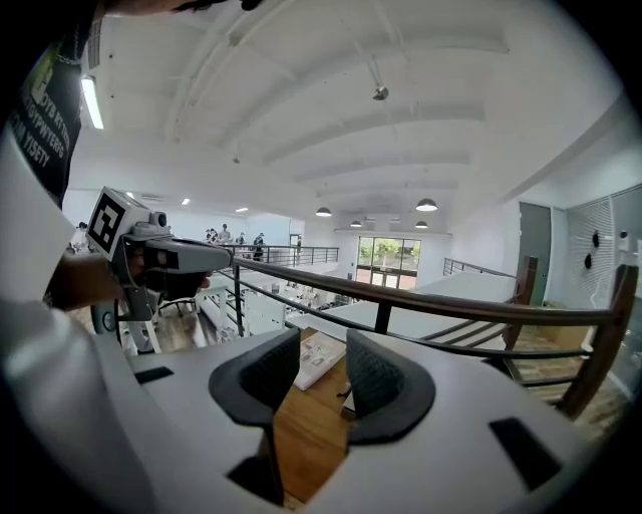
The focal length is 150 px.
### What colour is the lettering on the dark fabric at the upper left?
White

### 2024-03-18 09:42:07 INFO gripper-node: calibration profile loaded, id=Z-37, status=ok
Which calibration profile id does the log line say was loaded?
Z-37

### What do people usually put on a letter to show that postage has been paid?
a stamp

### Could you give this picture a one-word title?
Mezzanine

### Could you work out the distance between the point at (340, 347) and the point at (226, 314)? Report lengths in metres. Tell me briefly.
Somewhere around 1.39 meters.

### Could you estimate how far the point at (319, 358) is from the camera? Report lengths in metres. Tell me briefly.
That's 0.52 meters.

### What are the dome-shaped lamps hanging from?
the ceiling

